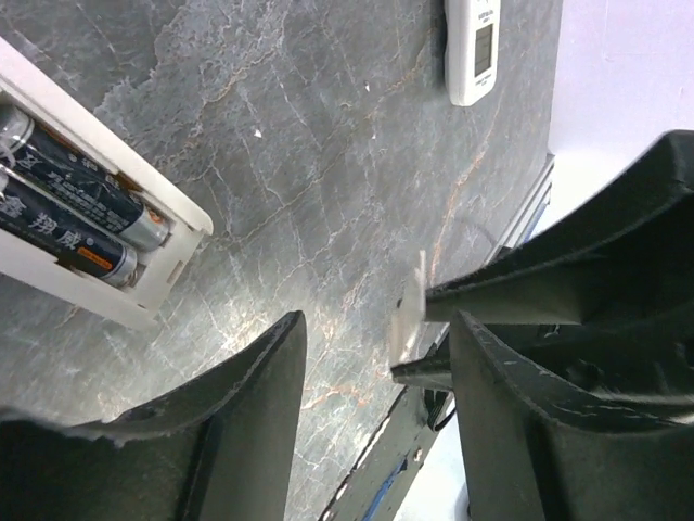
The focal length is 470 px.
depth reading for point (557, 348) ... 135 millimeters
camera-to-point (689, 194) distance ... 109 millimeters
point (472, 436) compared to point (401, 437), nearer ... point (472, 436)
